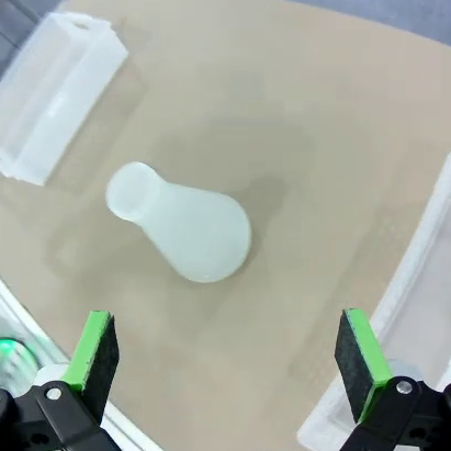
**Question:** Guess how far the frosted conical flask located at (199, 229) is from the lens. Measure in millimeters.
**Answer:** 365 mm.

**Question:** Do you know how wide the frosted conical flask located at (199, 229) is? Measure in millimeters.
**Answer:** 72 mm.

